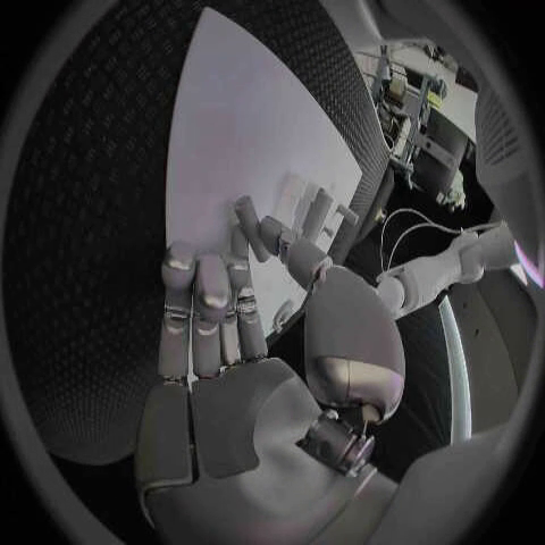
The image puts the spot at (192, 212) at a depth of 9.5 centimetres.
The distance from the camera to the spot at (269, 281) is 23.0 centimetres.
Of the pair the spot at (329, 196) and the spot at (170, 202), the one farther out is the spot at (329, 196).
The spot at (214, 161) lies at roughly 8.7 centimetres from the camera.
The spot at (308, 103) appears at a camera distance of 10.7 centimetres.
The camera is separated from the spot at (340, 200) by 26.2 centimetres.
